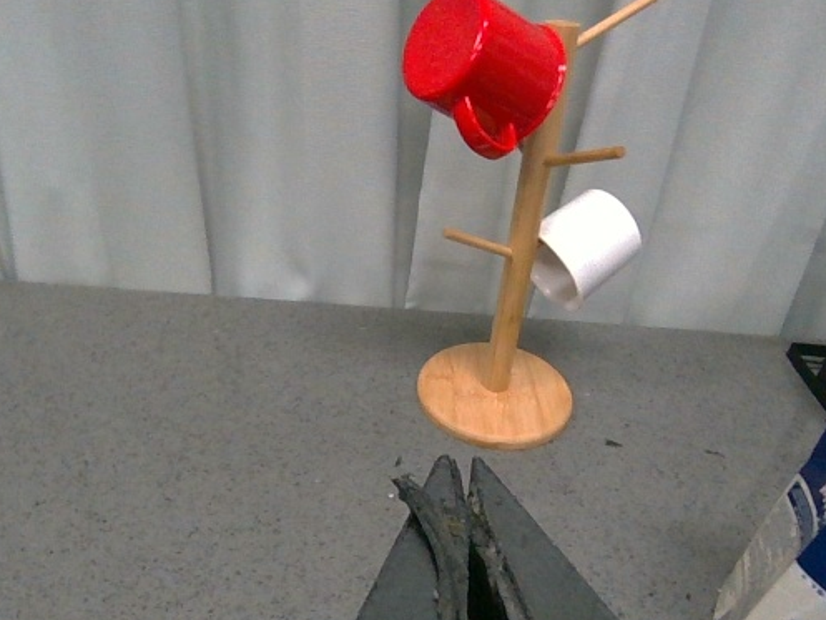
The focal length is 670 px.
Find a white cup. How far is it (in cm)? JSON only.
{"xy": [587, 240], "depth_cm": 47.7}
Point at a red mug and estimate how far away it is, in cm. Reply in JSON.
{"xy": [487, 67], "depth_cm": 35.6}
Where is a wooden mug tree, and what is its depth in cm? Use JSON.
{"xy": [492, 394], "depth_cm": 55.1}
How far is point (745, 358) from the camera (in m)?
0.648
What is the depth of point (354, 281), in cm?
66.4
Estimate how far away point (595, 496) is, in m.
0.481
